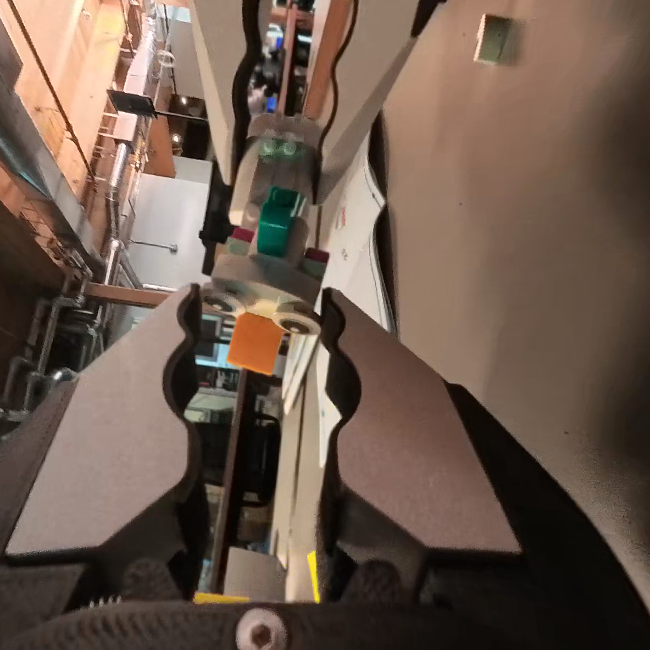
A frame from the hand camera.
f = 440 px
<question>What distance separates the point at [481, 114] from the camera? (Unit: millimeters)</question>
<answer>187mm</answer>
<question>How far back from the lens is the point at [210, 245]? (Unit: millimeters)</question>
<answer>2642mm</answer>
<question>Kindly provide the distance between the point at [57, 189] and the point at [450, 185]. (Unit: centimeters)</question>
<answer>462.6cm</answer>
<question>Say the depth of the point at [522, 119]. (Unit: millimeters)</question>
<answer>158mm</answer>
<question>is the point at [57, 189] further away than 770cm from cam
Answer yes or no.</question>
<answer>no</answer>
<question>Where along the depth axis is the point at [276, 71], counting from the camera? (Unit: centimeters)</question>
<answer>330.1cm</answer>
